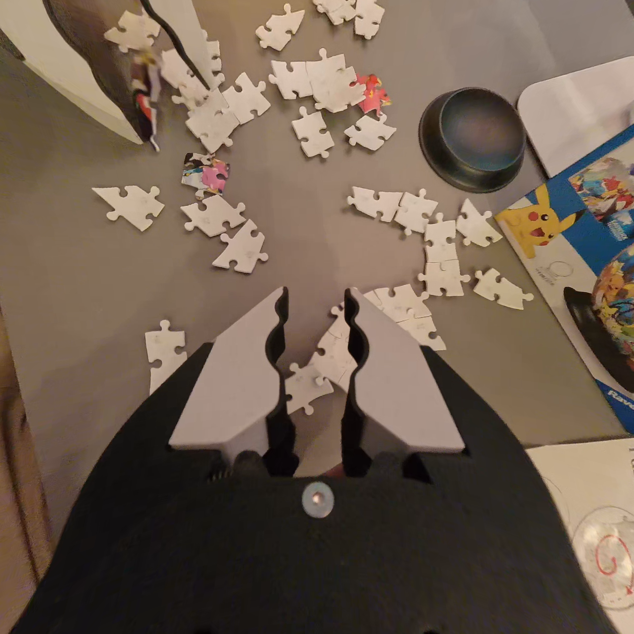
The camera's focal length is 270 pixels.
Q1. Please report the distance between the lens and pixel (517, 280). Answer in a sentence.
A1. As far as I can tell, pixel (517, 280) is 8.1 inches from the camera.

Q2. What depth would a depth sensor at the camera report for pixel (328, 121)? Answer in a sentence.
A2. The distance from the camera to pixel (328, 121) is 8.1 inches.

Q3. What depth would a depth sensor at the camera report for pixel (419, 237)? Answer in a sentence.
A3. The camera is separated from pixel (419, 237) by 8.0 inches.

Q4. Which object, pixel (32, 558) or pixel (514, 438), has more distance to the camera? Answer in a sentence.
A4. Between pixel (514, 438) and pixel (32, 558), the one that lies farther from the camera is pixel (32, 558).

Q5. I'd like the distance from the camera to pixel (218, 120). Answer in a sentence.
A5. The image puts pixel (218, 120) at a depth of 7.5 inches.

